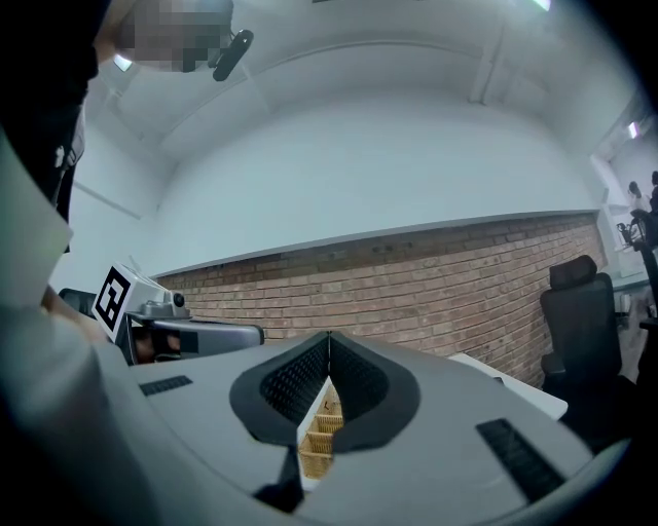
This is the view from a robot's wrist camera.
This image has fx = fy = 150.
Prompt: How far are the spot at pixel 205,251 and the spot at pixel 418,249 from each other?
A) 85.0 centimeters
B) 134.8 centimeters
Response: B) 134.8 centimeters

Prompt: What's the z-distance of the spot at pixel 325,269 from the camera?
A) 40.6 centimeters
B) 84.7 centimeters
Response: B) 84.7 centimeters

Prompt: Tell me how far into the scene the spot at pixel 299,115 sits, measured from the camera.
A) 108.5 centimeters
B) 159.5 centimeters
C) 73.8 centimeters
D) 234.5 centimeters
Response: A) 108.5 centimeters

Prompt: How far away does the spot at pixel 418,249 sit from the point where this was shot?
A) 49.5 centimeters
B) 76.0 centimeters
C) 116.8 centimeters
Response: B) 76.0 centimeters

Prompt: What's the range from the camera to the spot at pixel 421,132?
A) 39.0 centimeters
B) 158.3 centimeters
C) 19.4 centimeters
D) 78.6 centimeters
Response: D) 78.6 centimeters

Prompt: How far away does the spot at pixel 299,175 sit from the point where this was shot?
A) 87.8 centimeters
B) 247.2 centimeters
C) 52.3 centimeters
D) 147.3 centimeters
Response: A) 87.8 centimeters

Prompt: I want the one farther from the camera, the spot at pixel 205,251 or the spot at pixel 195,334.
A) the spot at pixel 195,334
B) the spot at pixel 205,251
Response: B) the spot at pixel 205,251

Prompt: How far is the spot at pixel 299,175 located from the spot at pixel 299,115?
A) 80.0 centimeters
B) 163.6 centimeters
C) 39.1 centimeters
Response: A) 80.0 centimeters

